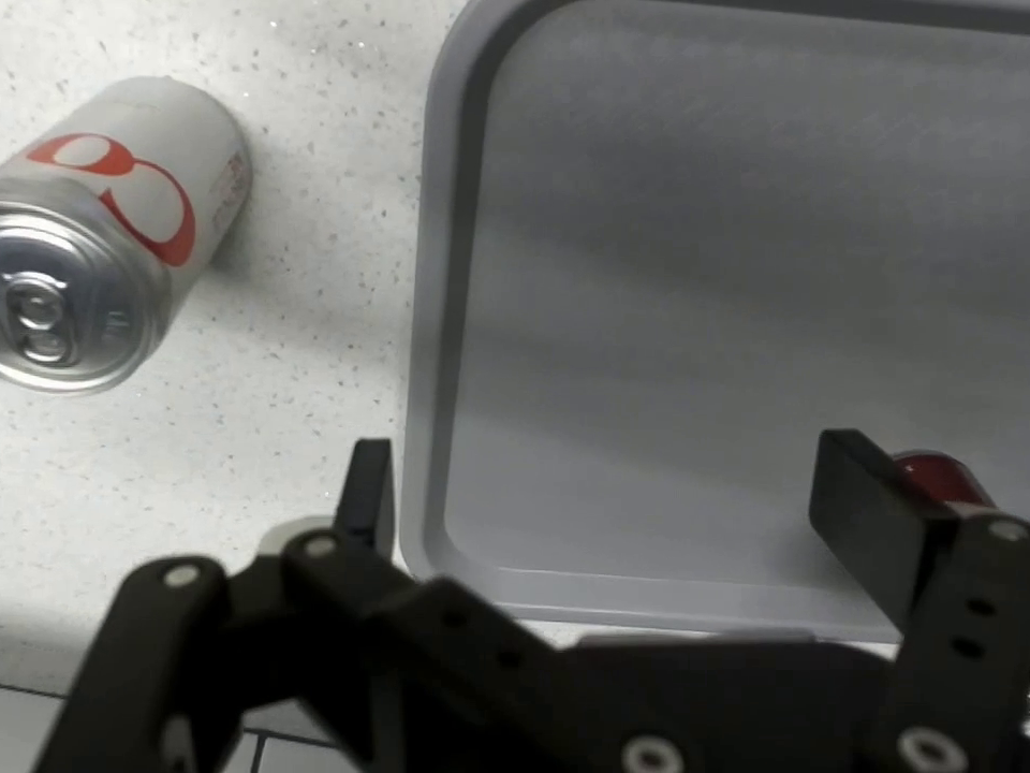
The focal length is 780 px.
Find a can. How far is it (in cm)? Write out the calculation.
Position in the image: (70, 245)
Edges: (26, 145), (166, 328)
Apparent size = √((166 − 26)² + (328 − 145)²) = 230 px
True size ≈ 5.7 cm
Depth = focal length × true size ÷ apparent size = 780 × 5.7 ÷ 230 = 19.3 cm
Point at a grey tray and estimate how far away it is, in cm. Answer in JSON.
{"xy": [780, 213], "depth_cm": 28.0}
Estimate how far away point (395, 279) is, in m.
0.304
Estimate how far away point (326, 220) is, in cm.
28.8
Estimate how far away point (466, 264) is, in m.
0.291
